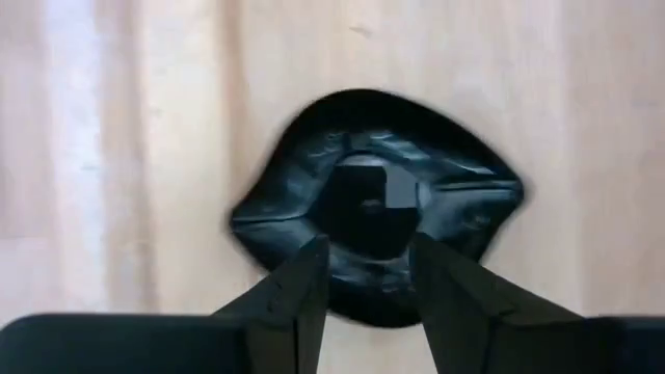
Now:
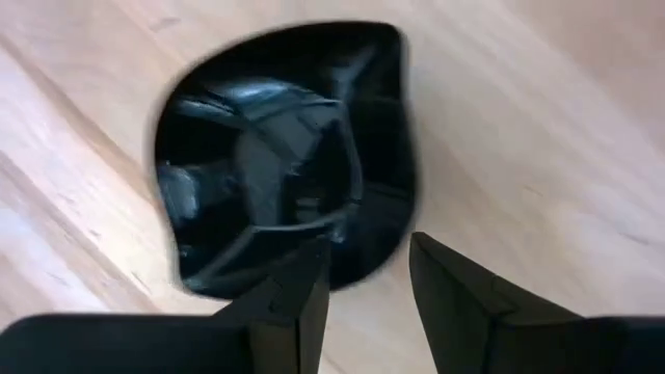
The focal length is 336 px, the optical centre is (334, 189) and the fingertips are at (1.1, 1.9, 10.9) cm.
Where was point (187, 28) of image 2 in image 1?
[373, 47]
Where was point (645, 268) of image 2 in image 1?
out of view
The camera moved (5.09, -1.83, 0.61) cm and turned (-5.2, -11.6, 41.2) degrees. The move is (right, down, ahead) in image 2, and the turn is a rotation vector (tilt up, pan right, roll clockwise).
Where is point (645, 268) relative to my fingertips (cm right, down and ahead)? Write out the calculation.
Same point in image 1: out of view, so can't triangulate
Depth by eye ~ 10.4 cm
Right of the camera ~ 9.8 cm
Down from the camera ~ 2.5 cm
From the fingertips = (right, down, depth) - fingertips = (9.8, 2.5, 10.4) - (1.1, 1.9, 10.9) = (8.7, 0.6, -0.5) cm
Would the fingertips close on that exact spot? no
